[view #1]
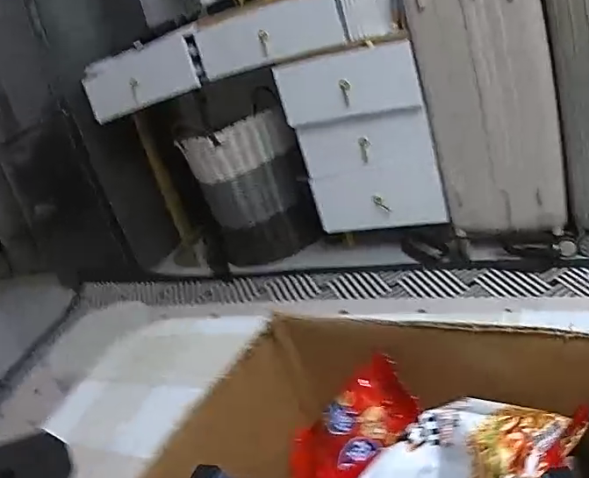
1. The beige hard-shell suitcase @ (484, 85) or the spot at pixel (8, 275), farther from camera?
the spot at pixel (8, 275)
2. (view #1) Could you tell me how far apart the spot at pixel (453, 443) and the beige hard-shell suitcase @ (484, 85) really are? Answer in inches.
about 48.7 inches
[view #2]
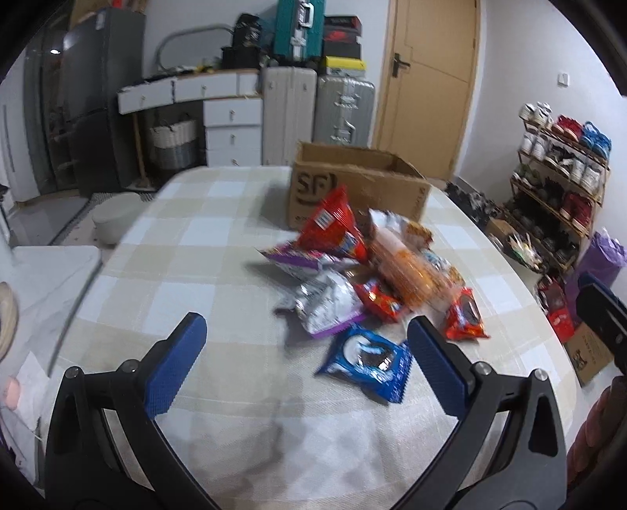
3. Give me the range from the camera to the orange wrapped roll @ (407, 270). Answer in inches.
about 11.6 inches
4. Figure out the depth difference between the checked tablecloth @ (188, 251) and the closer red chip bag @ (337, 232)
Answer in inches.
about 3.3 inches
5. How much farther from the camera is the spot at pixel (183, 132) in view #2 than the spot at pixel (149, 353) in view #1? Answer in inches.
38.2 inches
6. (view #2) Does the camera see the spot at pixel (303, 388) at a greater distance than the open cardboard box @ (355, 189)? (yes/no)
no
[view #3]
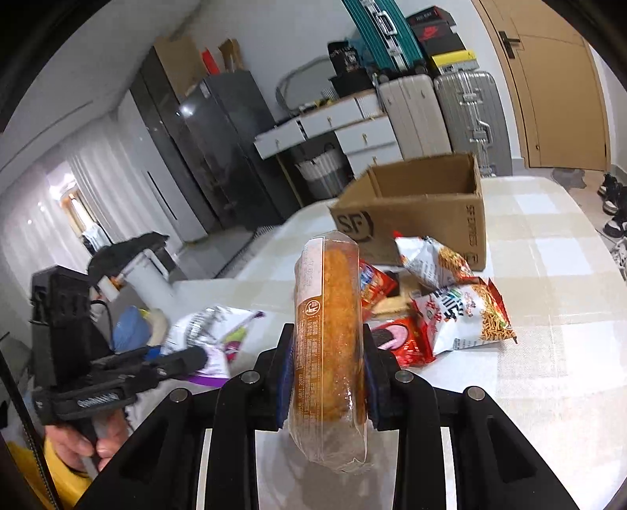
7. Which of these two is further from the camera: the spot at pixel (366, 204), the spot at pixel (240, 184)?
the spot at pixel (240, 184)
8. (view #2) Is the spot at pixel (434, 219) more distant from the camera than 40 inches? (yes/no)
no
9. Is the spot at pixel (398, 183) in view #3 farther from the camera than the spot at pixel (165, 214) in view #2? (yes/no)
no
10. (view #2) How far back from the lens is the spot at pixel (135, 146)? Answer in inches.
about 63.7 inches
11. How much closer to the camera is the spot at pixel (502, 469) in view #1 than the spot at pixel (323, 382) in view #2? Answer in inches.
2.9 inches
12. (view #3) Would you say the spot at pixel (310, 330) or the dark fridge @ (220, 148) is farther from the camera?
the dark fridge @ (220, 148)
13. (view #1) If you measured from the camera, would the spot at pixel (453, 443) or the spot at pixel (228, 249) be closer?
the spot at pixel (453, 443)
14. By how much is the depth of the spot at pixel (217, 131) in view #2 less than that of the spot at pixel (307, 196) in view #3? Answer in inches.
28.4 inches
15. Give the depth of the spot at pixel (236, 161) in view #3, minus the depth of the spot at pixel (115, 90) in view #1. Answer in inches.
14.7 inches
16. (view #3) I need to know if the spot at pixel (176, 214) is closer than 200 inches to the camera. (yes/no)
yes
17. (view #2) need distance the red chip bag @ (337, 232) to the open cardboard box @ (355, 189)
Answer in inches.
about 5.1 inches
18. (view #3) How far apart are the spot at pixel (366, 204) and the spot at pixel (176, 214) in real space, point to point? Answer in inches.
about 150.4 inches
